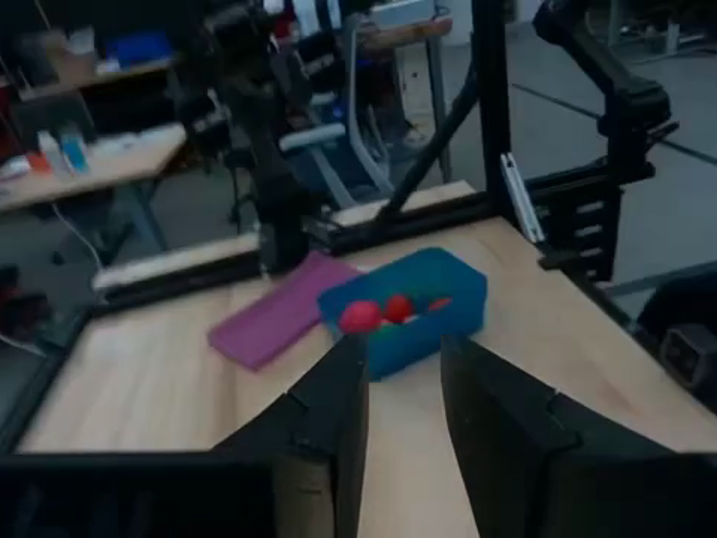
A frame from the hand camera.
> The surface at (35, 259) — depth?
About 327 cm
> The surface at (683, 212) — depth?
About 222 cm
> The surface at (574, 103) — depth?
About 363 cm
